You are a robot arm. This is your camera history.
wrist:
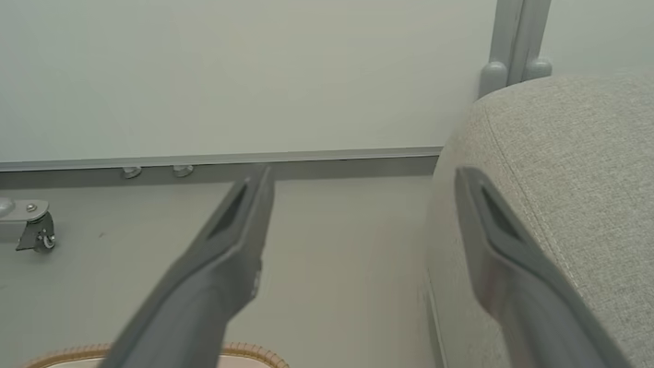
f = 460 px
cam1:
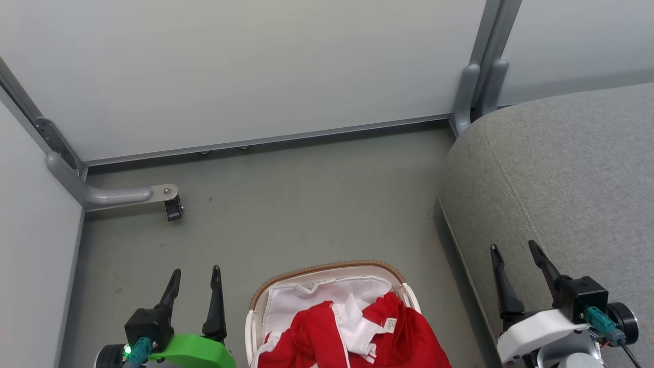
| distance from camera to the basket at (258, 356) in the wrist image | 44.2 centimetres |
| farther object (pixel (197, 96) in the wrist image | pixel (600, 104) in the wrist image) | Pixel (197, 96) in the wrist image |
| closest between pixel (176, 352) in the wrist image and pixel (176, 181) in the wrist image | Pixel (176, 352) in the wrist image |
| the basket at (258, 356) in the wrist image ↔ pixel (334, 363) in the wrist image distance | 18.5 centimetres |
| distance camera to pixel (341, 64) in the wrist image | 72.1 centimetres |
